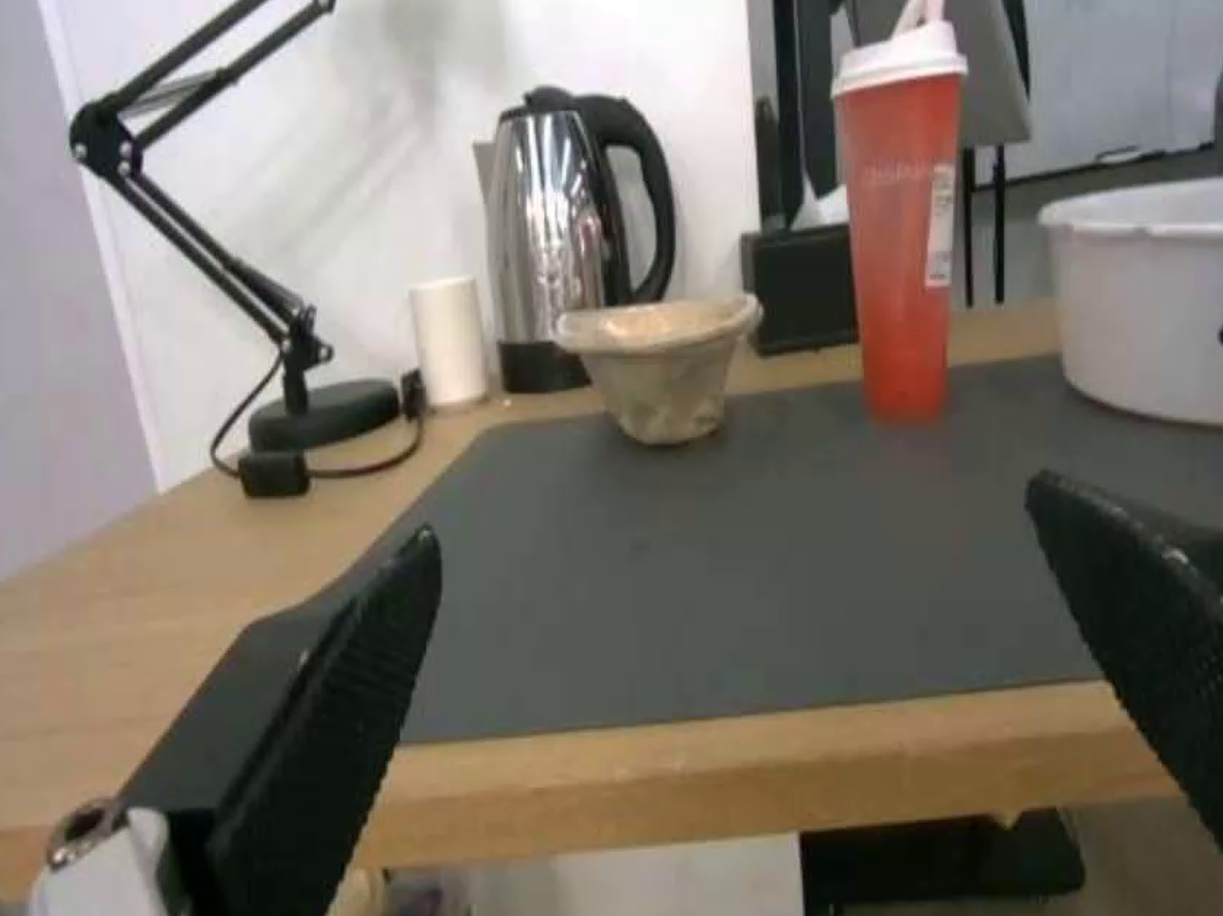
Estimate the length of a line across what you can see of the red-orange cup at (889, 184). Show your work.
Actual size ≈ 7.1 cm
Endpoints: (844, 182), (955, 188)
Size in the image = √((955 - 844)² + (188 - 182)²) = 111 px
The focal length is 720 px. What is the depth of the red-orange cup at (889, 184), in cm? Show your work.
Distance from the camera = focal length · actual size / size in the image = 720 · 7.1 / 111 = 46.1 cm
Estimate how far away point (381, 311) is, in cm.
91.2
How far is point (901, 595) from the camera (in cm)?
28.8
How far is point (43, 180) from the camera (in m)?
0.851
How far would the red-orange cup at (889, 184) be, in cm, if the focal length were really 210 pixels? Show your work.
Distance from the camera = focal length · actual size / size in the image = 210 · 7.1 / 111 = 13.4 cm
